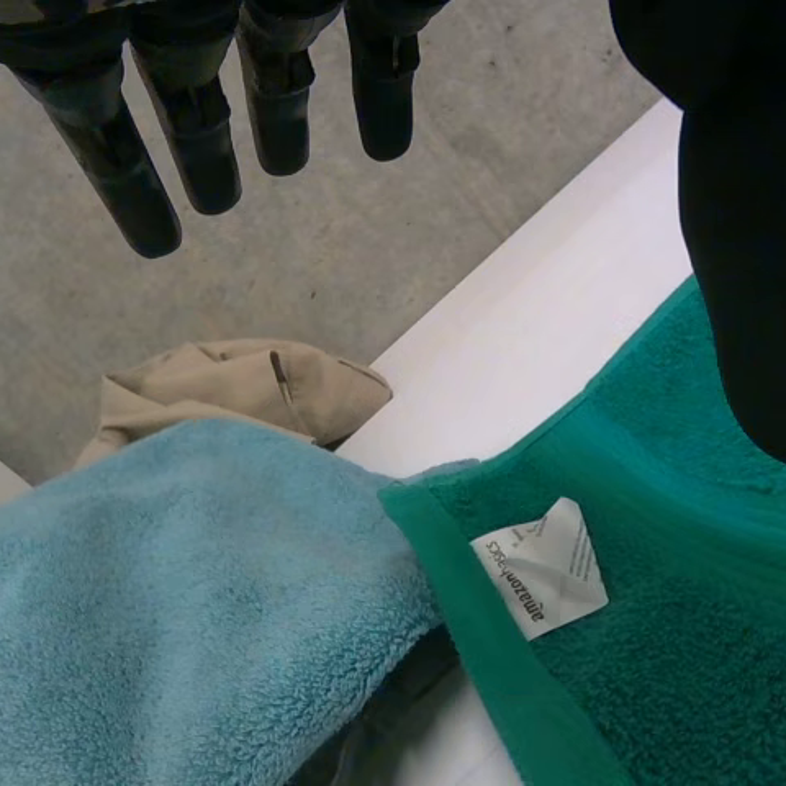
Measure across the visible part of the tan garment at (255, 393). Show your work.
Physical size ~ 23.6 cm
Endpoints: (100, 408), (385, 382)
Size in pixels = sqrt((385 - 100)**2 + (408 - 382)**2) = 286 px
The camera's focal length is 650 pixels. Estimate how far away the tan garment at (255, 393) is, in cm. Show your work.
Depth = focal length * physical size / size in pixels = 650 * 23.6 / 286 = 53.6 cm
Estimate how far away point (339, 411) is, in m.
0.559
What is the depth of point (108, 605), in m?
0.229
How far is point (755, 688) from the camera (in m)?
0.163
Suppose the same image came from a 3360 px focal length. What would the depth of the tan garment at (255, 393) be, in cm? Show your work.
Depth = focal length * physical size / size in pixels = 3360 * 23.6 / 286 = 277.3 cm
